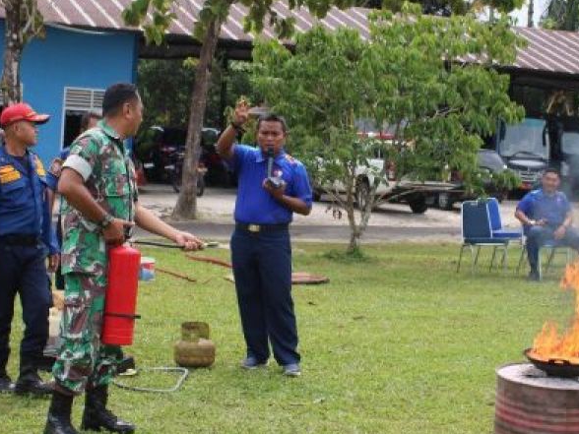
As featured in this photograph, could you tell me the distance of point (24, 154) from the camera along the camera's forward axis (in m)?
6.67

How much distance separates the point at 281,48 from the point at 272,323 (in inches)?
290

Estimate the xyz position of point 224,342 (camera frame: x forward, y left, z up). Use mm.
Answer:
(8532, 494, -952)

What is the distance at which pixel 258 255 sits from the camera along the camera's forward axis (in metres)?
7.47

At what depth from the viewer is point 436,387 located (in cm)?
722

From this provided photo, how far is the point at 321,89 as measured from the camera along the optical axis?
46.9ft

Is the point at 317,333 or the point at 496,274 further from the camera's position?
the point at 496,274

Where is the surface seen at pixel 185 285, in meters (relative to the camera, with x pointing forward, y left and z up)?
(11.65, 1.07, -0.71)

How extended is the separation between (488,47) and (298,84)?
8.39 feet

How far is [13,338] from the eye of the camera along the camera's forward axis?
27.7ft

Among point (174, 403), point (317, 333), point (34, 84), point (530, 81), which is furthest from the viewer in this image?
point (530, 81)

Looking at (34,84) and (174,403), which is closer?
(174,403)

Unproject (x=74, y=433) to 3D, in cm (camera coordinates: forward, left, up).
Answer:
(564, 106, -107)

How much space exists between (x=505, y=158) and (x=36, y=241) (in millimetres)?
23454

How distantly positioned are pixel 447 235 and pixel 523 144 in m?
9.91

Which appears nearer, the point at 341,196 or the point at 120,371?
the point at 120,371

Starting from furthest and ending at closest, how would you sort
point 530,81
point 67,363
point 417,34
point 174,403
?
point 530,81, point 417,34, point 174,403, point 67,363

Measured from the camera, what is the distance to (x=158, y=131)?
93.0ft

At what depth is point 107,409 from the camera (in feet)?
20.0

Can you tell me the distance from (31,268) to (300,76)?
26.4ft

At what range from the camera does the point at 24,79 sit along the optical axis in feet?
74.0

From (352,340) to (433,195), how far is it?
17.5 meters

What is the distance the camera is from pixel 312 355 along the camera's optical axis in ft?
26.8
